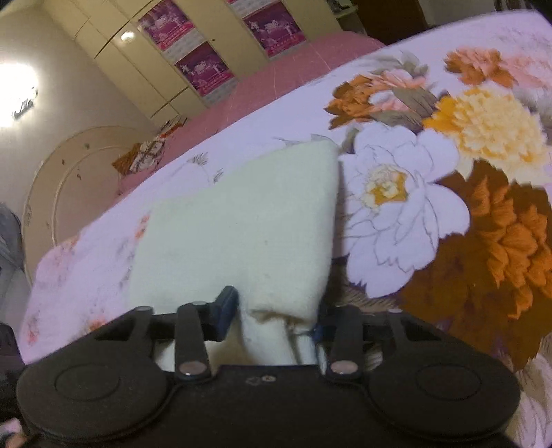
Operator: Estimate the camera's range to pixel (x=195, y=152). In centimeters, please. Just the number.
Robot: 40.8
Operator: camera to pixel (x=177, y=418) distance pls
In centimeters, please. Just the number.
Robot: 4.0
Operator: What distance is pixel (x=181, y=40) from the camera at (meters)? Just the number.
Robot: 1.691
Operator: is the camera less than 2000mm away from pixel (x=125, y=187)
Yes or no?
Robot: Yes.
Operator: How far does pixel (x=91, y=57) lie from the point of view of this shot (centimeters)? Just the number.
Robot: 156.7
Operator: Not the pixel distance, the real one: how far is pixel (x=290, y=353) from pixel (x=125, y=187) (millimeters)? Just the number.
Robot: 1838
